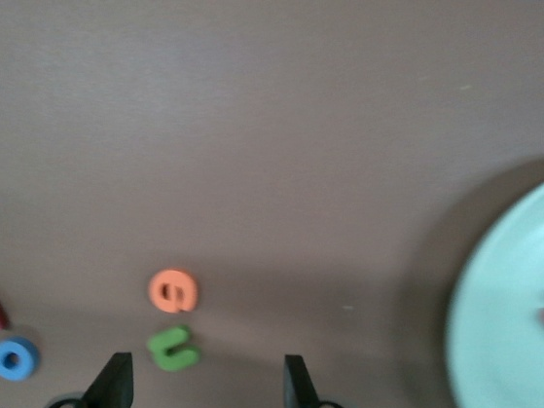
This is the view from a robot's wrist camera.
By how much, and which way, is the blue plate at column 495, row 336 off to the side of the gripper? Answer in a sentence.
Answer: Taken left-right from the claw, the blue plate at column 495, row 336 is located 0.163 m right.
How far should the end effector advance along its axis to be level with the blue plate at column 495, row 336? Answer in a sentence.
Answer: Counting only the direction the gripper points, the blue plate at column 495, row 336 is ahead of the jaw tips by 0.052 m.
